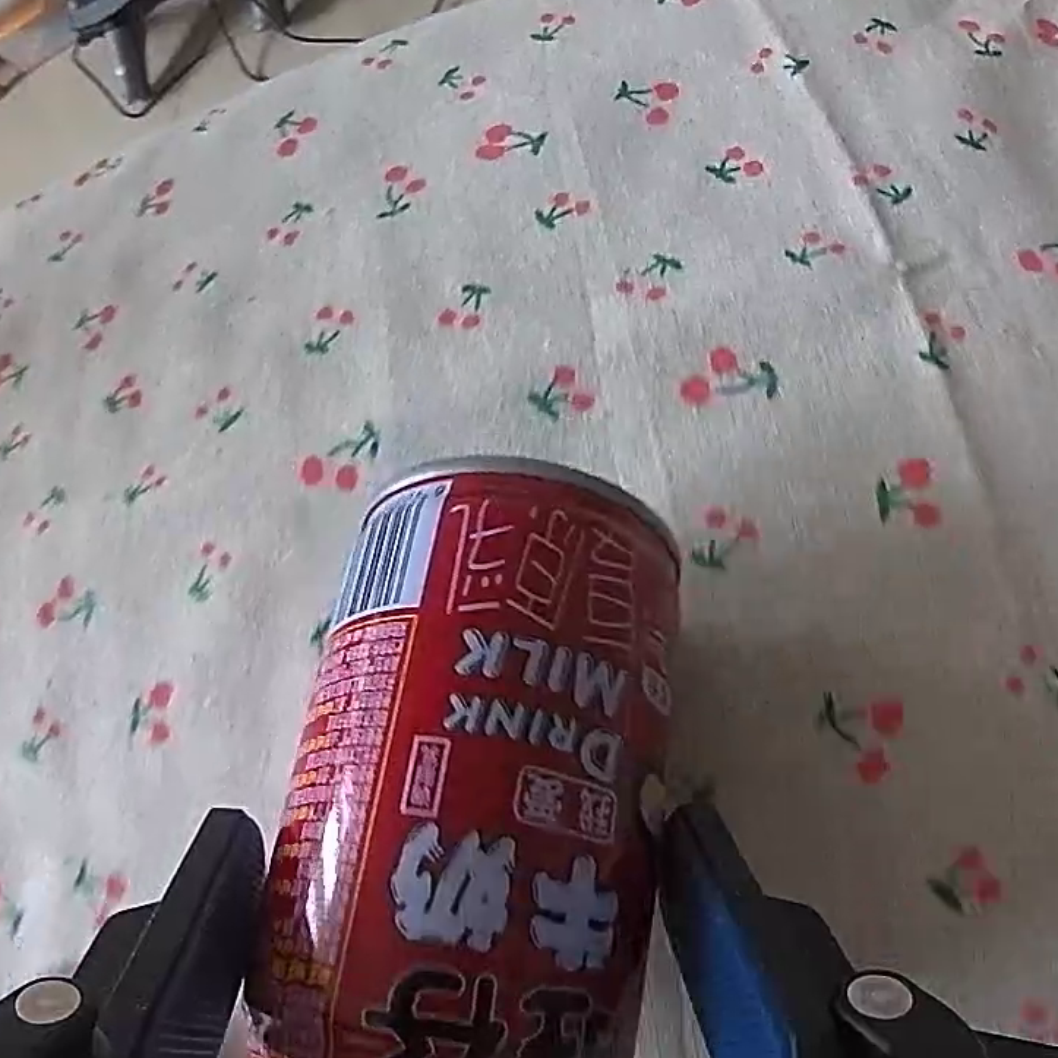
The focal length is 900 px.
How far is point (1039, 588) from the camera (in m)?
0.134
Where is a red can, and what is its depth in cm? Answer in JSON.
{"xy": [445, 978], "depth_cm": 9.0}
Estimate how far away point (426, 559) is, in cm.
11.5
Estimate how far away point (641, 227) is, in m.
0.180
